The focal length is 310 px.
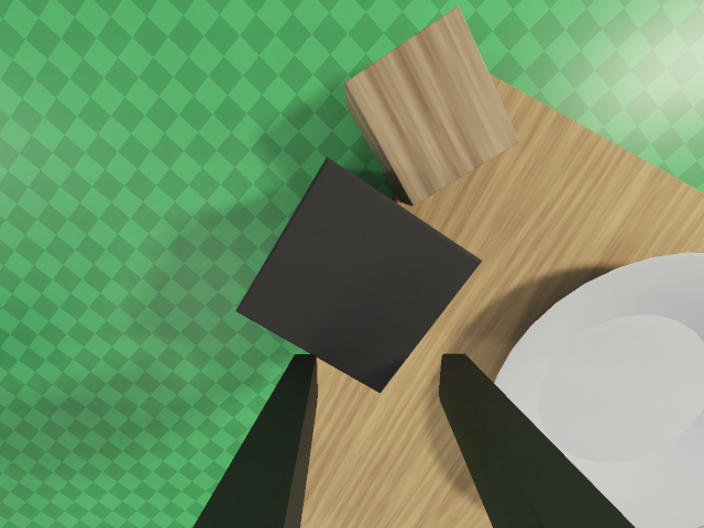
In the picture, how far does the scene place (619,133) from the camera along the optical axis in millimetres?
136

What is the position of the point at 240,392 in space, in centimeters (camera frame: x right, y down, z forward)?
(-6.0, 6.9, 16.9)

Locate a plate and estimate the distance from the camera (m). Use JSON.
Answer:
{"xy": [624, 386], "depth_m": 0.162}

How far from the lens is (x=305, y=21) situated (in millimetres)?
126

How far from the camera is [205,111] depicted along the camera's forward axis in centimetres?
13.4

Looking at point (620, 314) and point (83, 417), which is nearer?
point (620, 314)

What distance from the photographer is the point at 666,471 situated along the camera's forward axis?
0.556ft

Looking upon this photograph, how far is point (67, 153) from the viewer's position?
139mm

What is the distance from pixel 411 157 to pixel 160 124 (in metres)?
0.111

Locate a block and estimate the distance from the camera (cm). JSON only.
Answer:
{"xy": [355, 278], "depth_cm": 9.5}

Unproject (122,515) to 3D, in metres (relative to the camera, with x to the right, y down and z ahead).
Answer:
(-0.140, 0.154, 0.191)

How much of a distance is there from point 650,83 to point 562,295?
0.097m

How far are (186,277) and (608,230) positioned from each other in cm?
20.3

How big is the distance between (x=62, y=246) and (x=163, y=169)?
0.212 feet

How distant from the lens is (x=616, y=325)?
0.153 metres

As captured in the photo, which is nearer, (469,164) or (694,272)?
(469,164)

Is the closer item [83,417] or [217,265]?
[217,265]

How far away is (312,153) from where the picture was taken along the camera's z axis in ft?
0.454

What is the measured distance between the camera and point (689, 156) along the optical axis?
0.453 feet
